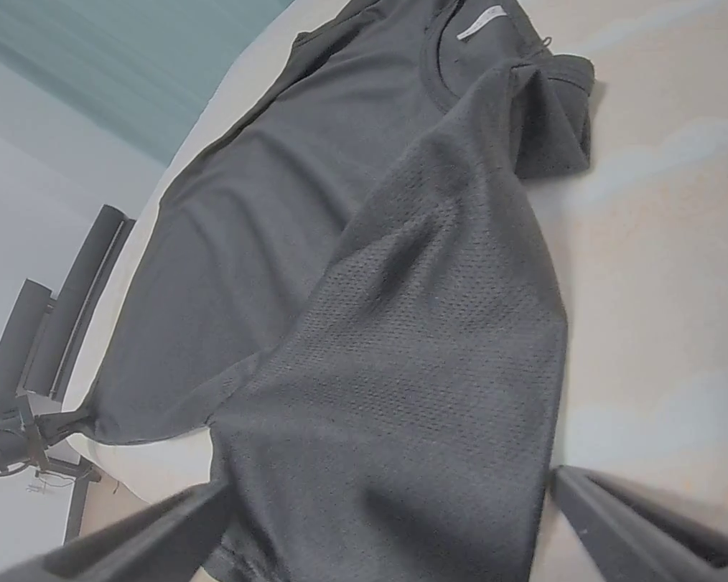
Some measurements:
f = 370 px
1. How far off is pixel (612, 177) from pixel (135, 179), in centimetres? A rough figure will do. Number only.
275
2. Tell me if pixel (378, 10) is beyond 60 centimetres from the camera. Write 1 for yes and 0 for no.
0
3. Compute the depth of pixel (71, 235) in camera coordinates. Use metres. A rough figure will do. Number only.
1.91
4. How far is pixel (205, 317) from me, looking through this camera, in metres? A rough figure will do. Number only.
0.26
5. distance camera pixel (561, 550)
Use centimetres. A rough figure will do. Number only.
7
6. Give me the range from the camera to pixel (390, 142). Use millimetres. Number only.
196
